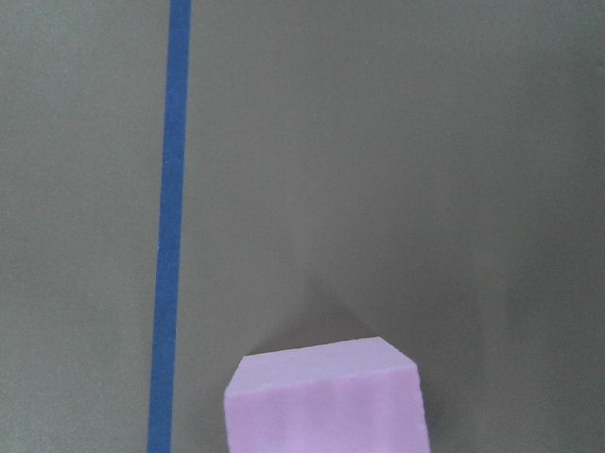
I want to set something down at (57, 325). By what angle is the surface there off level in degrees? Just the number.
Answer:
0
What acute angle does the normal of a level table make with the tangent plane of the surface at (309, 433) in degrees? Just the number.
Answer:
84
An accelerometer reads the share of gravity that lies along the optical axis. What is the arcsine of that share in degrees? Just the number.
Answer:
85
